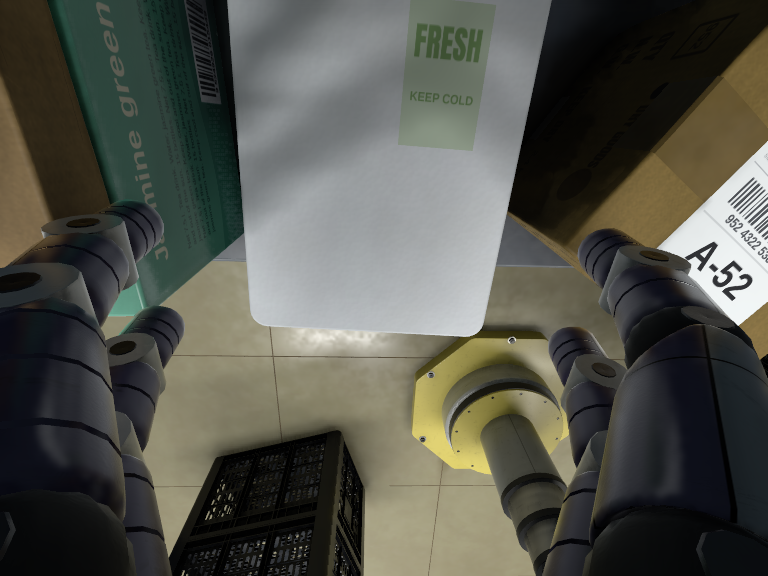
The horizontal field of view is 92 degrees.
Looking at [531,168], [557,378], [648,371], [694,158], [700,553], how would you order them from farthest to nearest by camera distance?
[557,378], [531,168], [694,158], [648,371], [700,553]

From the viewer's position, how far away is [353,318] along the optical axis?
0.975ft

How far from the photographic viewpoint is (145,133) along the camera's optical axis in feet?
0.78

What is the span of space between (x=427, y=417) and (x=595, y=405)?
3.882ft

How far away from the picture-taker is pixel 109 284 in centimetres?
12.4

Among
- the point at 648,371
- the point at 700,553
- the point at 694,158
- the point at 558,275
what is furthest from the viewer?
the point at 558,275

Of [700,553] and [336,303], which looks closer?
[700,553]

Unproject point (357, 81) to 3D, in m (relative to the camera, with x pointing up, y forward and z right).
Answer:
(0.127, 0.231, -0.016)

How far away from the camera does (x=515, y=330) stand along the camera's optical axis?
119.8 centimetres

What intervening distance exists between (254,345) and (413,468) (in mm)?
771

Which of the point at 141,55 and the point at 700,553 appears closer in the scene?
the point at 700,553

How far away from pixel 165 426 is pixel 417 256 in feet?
4.60

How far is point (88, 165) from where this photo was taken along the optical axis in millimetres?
193

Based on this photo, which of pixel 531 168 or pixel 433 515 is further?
pixel 433 515

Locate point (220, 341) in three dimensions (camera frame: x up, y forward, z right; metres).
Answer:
(-0.169, 1.183, -0.518)

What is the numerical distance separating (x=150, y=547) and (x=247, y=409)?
4.293 ft

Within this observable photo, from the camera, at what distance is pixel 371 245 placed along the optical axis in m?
0.27

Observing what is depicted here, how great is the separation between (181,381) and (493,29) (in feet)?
4.40

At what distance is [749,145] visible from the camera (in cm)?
22.1

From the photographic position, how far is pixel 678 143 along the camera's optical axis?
21.9 cm

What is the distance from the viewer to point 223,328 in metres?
1.16

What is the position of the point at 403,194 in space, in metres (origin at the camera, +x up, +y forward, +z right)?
(0.065, 0.259, 0.014)

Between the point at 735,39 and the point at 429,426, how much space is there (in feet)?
4.08
